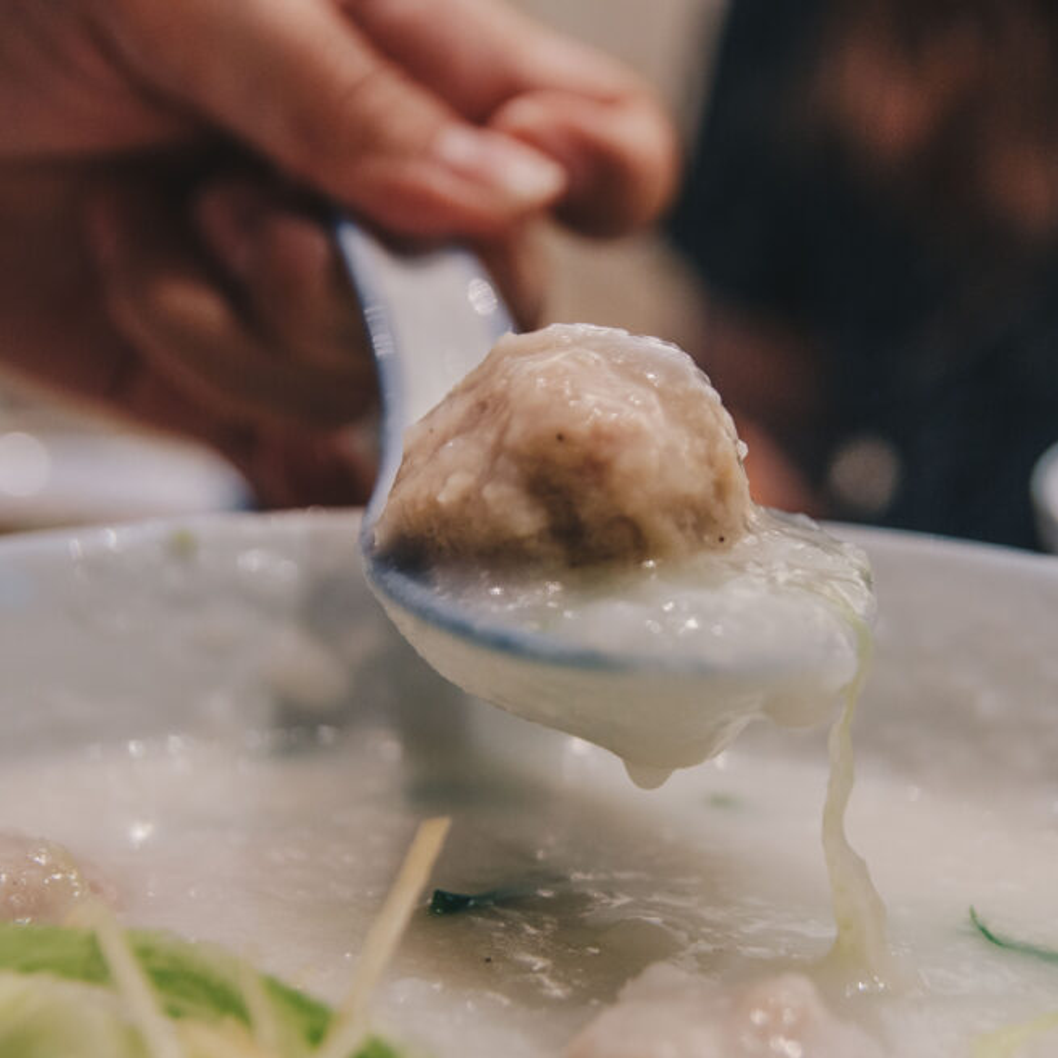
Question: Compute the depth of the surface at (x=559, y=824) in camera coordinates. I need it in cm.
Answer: 22.4

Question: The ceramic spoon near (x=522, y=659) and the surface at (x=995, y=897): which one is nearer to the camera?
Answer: ceramic spoon near (x=522, y=659)

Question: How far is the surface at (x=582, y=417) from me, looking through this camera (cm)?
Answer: 17.7

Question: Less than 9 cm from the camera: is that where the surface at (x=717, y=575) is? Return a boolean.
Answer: False

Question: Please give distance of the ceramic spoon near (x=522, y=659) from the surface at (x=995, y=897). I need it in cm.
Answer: 6.7

